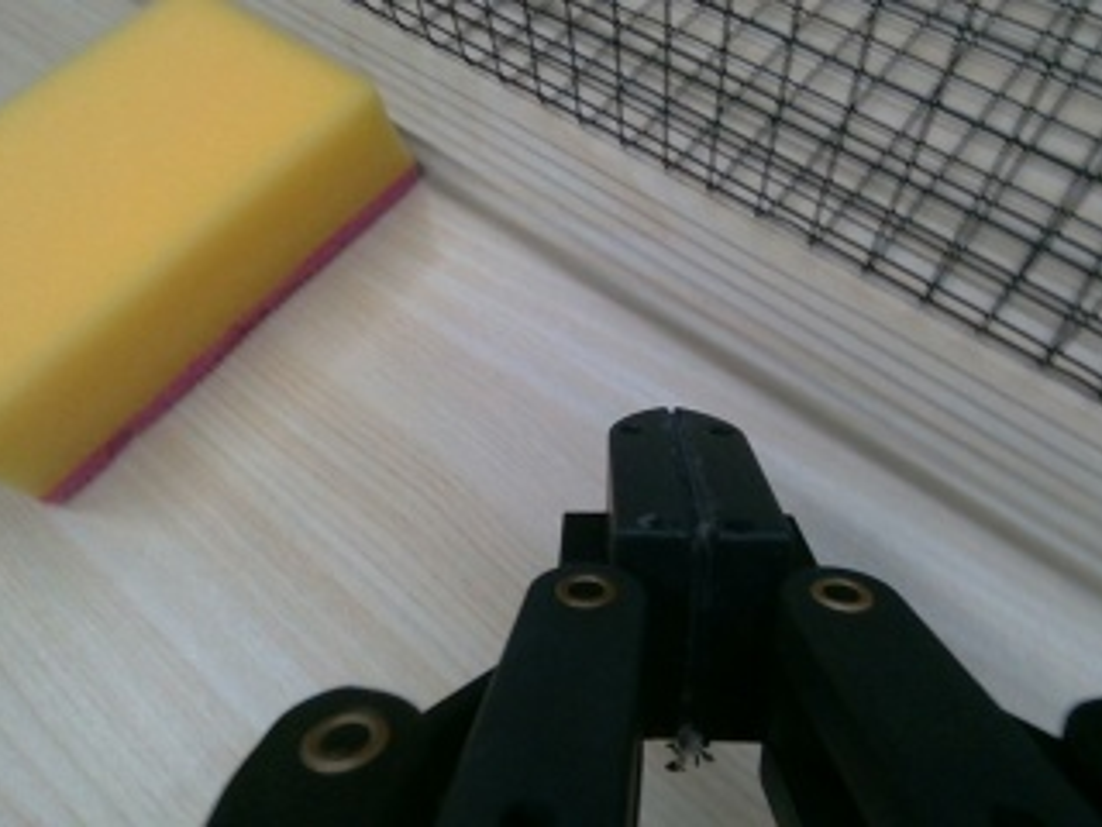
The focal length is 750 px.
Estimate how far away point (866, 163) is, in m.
0.175
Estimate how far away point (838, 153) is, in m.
0.177
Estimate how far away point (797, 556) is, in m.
0.080
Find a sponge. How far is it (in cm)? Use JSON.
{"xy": [105, 229], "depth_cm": 14.8}
